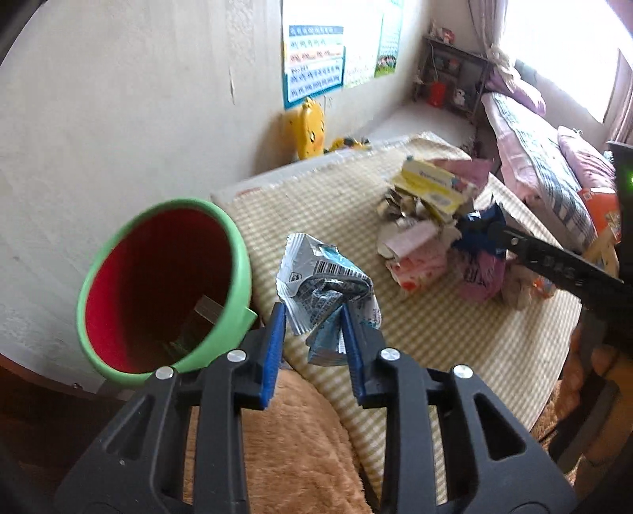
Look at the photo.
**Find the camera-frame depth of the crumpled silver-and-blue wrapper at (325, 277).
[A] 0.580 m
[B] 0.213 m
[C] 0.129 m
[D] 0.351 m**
C

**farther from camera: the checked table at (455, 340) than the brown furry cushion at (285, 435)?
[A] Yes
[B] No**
A

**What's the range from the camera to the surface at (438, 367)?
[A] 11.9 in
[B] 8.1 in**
B

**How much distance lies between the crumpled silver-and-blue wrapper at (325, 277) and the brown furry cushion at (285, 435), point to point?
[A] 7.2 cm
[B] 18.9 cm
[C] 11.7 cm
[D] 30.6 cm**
C

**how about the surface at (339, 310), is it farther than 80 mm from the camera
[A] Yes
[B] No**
A

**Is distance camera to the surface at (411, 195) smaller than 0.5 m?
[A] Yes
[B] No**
A

